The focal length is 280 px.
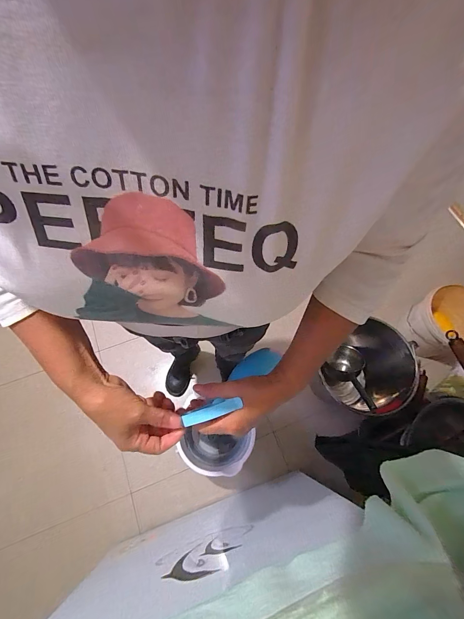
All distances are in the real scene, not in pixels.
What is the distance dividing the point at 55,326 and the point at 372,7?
34.2 cm

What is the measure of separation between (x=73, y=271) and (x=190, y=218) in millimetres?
85

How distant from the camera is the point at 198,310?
20.6 cm

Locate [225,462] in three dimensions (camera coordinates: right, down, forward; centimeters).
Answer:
(-2.3, 49.7, 91.2)

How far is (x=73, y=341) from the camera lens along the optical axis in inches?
12.56

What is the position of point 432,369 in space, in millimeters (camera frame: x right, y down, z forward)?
(833, 251, 1182)

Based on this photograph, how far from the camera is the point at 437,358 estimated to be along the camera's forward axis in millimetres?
1136

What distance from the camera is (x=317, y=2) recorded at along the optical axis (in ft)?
0.363

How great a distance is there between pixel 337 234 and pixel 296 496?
3.621 ft

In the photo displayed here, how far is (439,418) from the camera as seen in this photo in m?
1.012

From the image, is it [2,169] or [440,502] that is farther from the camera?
[440,502]

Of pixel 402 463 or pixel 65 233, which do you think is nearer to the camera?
pixel 65 233

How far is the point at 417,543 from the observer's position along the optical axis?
15.74 inches

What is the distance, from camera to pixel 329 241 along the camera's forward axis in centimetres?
18.2

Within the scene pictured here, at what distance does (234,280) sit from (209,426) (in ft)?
0.751

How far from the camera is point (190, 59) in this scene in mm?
120

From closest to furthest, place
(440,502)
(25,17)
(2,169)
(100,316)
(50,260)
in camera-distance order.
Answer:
(25,17) < (2,169) < (50,260) < (100,316) < (440,502)

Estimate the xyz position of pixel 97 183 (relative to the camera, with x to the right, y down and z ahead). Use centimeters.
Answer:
(-7.1, -6.7, 15.1)

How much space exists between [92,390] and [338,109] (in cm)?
32.1

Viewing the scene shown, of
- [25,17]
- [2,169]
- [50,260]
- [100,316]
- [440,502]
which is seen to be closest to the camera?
[25,17]

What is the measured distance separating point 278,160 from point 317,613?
48.0 centimetres

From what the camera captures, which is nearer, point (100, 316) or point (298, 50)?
point (298, 50)

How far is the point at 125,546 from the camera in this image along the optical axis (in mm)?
924
